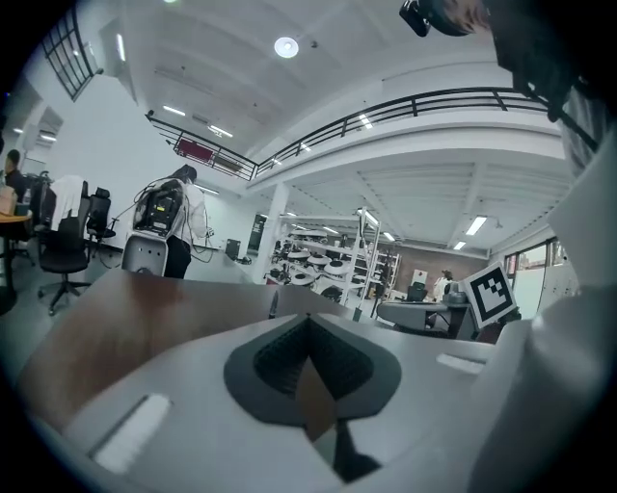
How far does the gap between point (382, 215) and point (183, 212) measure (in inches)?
162.80

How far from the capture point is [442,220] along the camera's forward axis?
119.15 inches

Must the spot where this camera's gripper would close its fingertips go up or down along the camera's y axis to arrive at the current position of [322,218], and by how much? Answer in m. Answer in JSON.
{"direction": "up", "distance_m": 0.416}

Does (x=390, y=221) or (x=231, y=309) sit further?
(x=390, y=221)

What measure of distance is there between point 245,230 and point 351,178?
15.813 feet

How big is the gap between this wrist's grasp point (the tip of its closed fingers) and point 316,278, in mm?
1796

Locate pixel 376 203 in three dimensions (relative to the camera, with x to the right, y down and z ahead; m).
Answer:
(1.641, -0.929, 3.227)

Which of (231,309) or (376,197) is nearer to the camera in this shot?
(231,309)

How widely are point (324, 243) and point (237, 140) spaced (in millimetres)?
7848

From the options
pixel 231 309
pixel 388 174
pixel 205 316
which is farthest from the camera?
pixel 388 174

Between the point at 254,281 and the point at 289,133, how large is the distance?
513.2 centimetres

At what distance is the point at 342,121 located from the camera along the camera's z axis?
2360mm

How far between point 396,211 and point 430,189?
1.434 meters

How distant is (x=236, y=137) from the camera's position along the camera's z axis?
20.184 feet

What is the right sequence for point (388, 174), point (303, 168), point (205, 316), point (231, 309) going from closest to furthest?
point (205, 316), point (231, 309), point (388, 174), point (303, 168)

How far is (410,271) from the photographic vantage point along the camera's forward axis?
4.768 metres

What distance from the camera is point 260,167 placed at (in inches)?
201.32

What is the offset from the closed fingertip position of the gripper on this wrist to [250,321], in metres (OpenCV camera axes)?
(-0.211, 0.226, 0.350)

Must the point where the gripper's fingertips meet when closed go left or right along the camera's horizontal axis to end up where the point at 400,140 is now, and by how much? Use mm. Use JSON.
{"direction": "right", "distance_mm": 1109}

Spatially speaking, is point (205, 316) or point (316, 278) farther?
point (316, 278)

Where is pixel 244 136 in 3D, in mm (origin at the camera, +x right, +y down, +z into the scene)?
(-3184, -5377, 6061)

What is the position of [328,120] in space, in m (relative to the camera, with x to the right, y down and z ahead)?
(0.633, -3.736, 3.679)

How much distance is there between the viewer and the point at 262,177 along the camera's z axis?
3798 mm

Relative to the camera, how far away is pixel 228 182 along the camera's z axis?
4.396m

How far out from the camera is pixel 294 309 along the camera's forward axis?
0.661 metres

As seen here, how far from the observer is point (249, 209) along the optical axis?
18.812ft

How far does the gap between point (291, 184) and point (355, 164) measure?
67.16 inches
